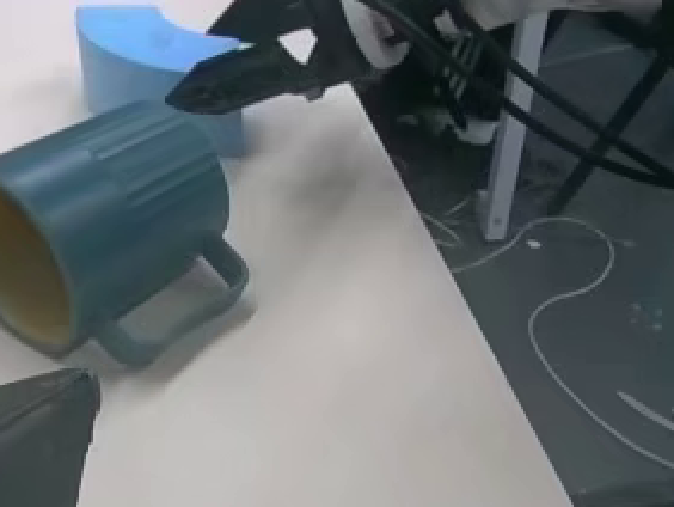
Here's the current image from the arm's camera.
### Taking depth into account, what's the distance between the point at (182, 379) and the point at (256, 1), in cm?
20.8 cm.

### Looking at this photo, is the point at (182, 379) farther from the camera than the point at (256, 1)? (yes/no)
No.

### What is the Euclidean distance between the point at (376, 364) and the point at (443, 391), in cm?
3.3 cm.

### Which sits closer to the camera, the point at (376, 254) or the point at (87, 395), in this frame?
The point at (87, 395).

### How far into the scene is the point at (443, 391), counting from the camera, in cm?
39.5 cm.

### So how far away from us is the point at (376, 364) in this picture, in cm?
40.9 cm.

